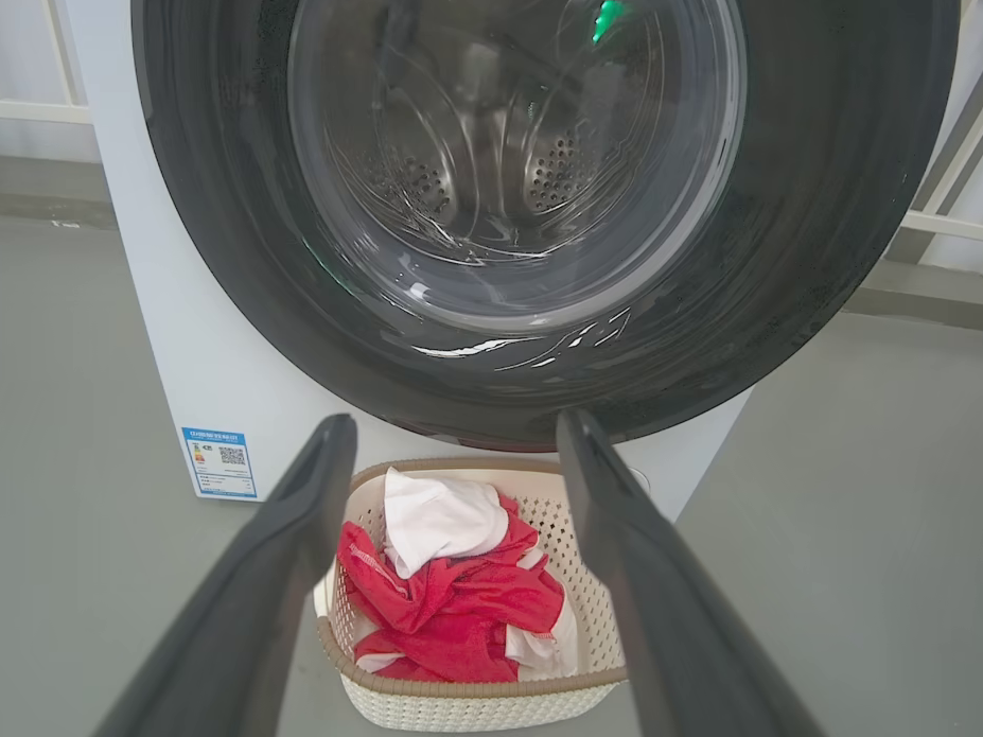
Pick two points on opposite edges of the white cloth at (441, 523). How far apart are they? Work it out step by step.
True size ≈ 12.2 cm
Edge pixels: (386, 523), (507, 523)
Size in the image = 507 − 386 = 121 px
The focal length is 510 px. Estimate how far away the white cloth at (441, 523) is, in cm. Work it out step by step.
Distance from the camera = focal length × true size ÷ size in the image = 510 × 12.2 ÷ 121 = 51.4 cm
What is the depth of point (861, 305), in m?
1.456
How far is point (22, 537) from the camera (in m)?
0.537
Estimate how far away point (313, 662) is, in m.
0.489
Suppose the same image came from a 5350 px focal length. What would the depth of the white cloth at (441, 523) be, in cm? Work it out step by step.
Distance from the camera = focal length × true size ÷ size in the image = 5350 × 12.2 ÷ 121 = 539.4 cm
